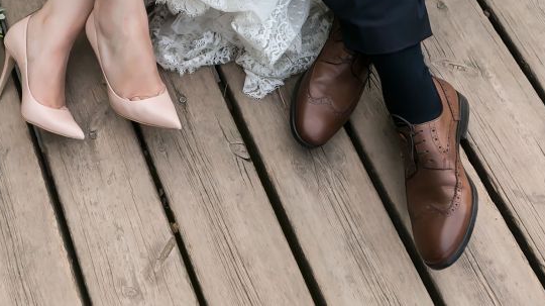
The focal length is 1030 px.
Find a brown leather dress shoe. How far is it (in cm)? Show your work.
Location: (439, 181)
Edges: (435, 78), (441, 268)
Size in the image = √((441 − 435)² + (268 − 78)²) = 190 px
True size ≈ 27.6 cm
Depth = focal length × true size / size in the image = 1030 × 27.6 / 190 = 149.6 cm
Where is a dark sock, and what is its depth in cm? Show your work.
Location: (408, 85)
Edges: (391, 54), (427, 121)
Size in the image = √((427 − 391)² + (121 − 54)²) = 76 px
True size ≈ 11.0 cm
Depth = focal length × true size / size in the image = 1030 × 11.0 / 76 = 149.1 cm
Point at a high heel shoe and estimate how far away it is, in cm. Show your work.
Location: (27, 99)
Edges: (5, 35), (59, 134)
Size in the image = √((59 − 5)² + (134 − 35)²) = 113 px
True size ≈ 16.6 cm
Depth = focal length × true size / size in the image = 1030 × 16.6 / 113 = 151.3 cm
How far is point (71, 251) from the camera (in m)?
1.518
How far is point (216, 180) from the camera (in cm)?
155.6
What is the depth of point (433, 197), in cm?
149.3
